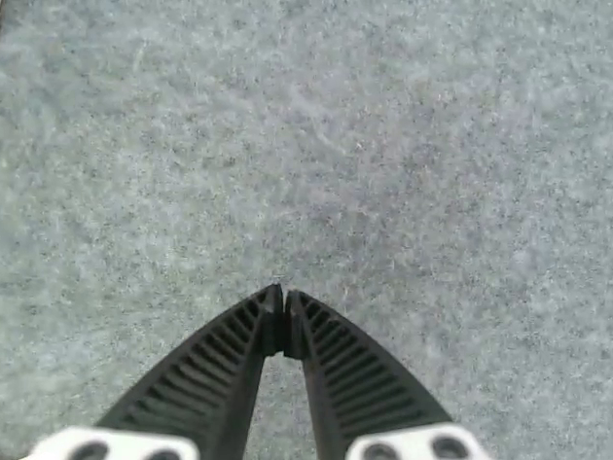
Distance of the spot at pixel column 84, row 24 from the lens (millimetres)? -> about 201 mm
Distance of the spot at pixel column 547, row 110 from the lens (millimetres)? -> about 230 mm
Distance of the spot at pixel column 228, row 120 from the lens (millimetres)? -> about 205 mm
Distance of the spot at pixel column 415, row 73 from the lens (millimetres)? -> about 222 mm
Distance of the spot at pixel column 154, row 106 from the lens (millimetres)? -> about 201 mm
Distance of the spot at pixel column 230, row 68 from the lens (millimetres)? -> about 209 mm
